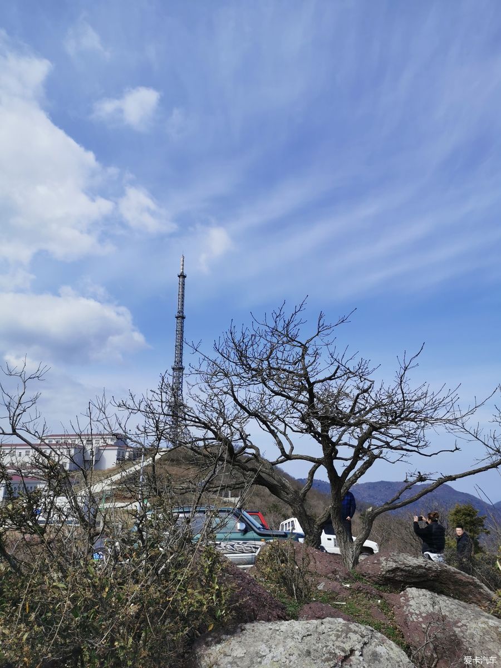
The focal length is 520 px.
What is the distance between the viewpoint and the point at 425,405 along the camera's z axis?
394 inches

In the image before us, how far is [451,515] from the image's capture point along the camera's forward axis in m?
18.4

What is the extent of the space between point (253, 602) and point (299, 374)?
5681 mm

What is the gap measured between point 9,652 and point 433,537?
28.6ft

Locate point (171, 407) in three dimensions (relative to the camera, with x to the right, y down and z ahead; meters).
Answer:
(-1.72, 1.58, 11.20)

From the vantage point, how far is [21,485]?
5492 mm

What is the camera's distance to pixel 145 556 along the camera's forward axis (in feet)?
14.4

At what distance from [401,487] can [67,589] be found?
7905mm

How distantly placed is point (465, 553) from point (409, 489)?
1.68 meters

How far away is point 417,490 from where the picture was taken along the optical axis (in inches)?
433

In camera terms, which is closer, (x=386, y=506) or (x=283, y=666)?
(x=283, y=666)

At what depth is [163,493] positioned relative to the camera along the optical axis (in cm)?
504

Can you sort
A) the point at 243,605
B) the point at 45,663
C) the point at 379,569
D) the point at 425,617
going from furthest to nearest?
the point at 379,569 → the point at 425,617 → the point at 243,605 → the point at 45,663

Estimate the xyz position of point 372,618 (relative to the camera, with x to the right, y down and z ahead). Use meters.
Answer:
(1.47, 3.43, 6.24)

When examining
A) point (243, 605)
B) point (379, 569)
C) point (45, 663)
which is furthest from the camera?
point (379, 569)

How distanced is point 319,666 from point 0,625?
2.54 m

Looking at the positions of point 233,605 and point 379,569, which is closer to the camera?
point 233,605

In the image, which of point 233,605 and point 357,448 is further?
point 357,448

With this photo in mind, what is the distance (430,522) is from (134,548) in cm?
786

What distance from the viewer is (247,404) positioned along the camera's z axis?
1089 centimetres

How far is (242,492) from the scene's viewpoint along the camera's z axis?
18.4 ft

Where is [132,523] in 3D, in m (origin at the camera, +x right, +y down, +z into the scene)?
(-1.12, 1.80, 4.92)

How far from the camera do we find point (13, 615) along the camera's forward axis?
161 inches
